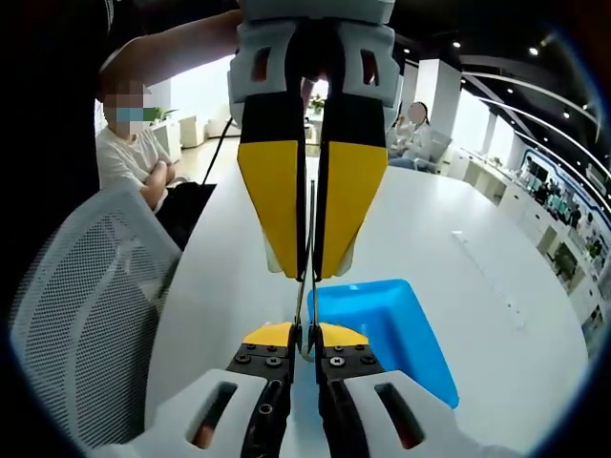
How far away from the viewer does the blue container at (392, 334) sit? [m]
0.207 metres

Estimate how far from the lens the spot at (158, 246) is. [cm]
24.6 centimetres

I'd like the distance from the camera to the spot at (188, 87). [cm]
287.2 centimetres

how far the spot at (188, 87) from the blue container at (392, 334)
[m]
4.949 metres

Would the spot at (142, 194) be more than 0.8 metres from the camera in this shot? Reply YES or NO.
NO

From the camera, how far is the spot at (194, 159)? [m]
2.761 metres

